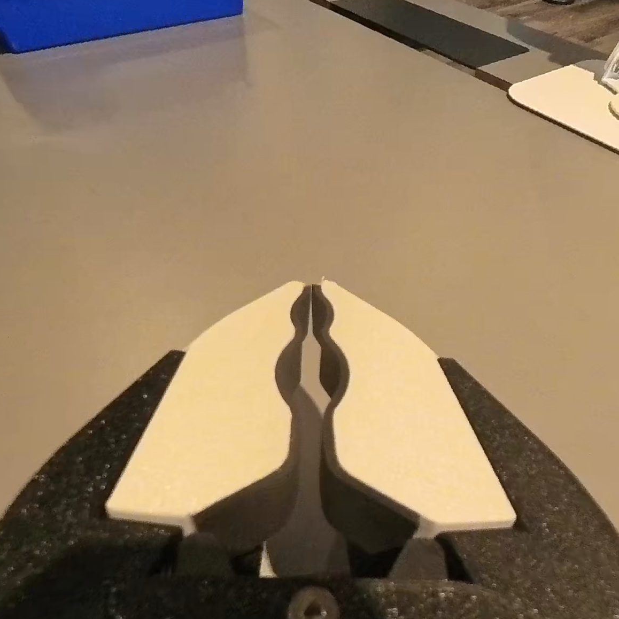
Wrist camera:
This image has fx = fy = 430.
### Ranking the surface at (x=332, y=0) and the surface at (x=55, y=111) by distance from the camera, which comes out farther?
the surface at (x=332, y=0)

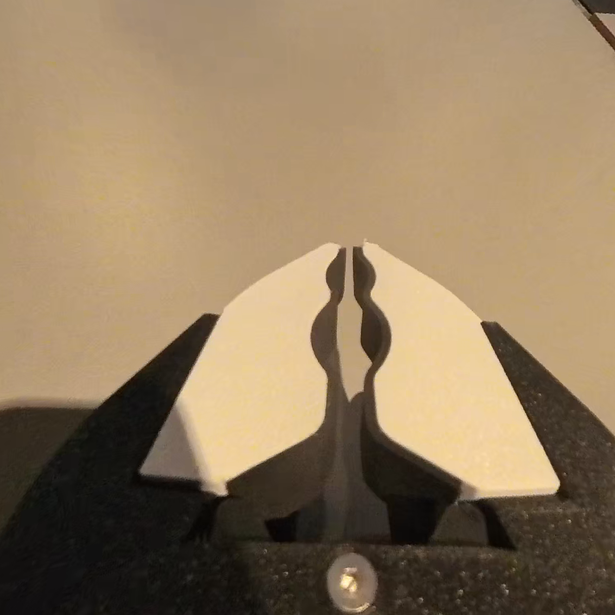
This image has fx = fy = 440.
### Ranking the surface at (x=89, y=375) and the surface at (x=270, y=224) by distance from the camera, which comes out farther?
the surface at (x=270, y=224)

